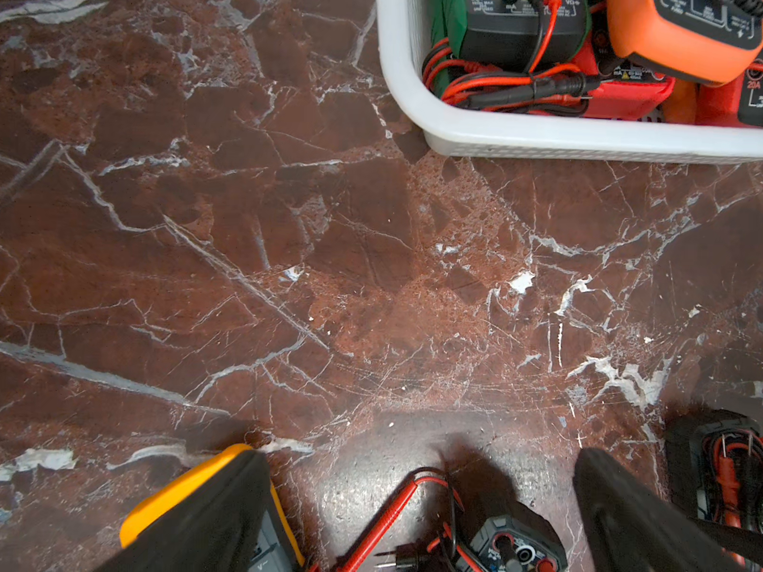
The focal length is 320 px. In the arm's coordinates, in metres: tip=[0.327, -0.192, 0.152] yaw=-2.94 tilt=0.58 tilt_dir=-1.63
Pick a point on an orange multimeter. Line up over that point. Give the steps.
Orange multimeter: at (697, 40)
Spot straight below the gripper: (388, 376)
Offset right in the image ≈ 0.140 m
Offset up in the image ≈ 0.166 m
Image right, in the arm's axes = (cos(yaw), sin(yaw)) = (cos(-2.94), sin(-2.94)) = (-0.980, -0.200)
Image up, in the arm's axes = (-sin(yaw), cos(yaw)) = (0.200, -0.980)
Move = offset right × image right + offset up × image up = 0.140 × (-0.980, -0.200) + 0.166 × (0.200, -0.980) = (-0.104, -0.191) m
Goal = tip + move = (0.327, -0.192) + (-0.104, -0.191) = (0.223, -0.383) m
Distance to move = √((-0.104)² + (-0.191)²) = 0.217 m
Lined up already (within 0.02 m)? 0.217 ≥ 0.02, so no
